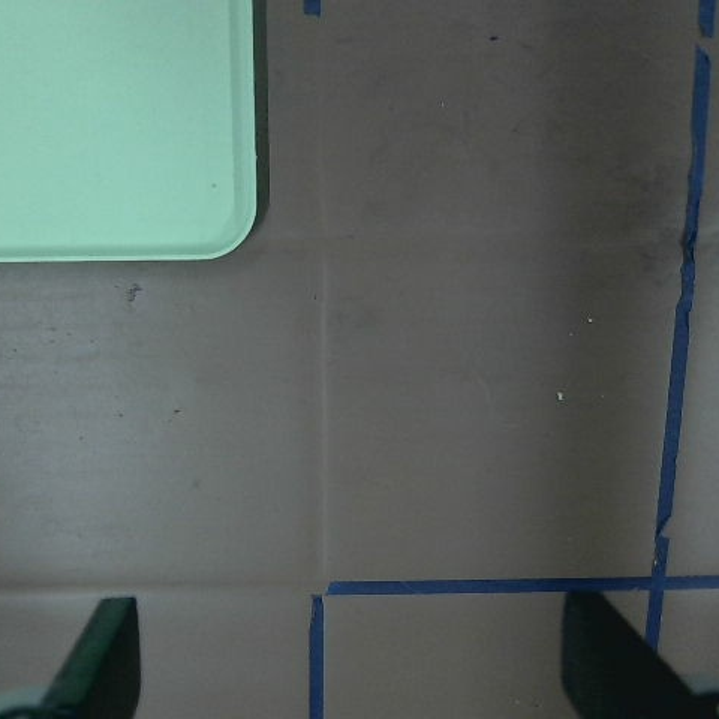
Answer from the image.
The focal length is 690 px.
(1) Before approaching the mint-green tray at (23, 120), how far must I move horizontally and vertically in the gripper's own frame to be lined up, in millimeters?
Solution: Left: 179 millimeters, up: 179 millimeters
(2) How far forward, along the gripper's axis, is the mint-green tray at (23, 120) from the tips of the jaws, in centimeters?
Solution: Approximately 27.9 centimeters
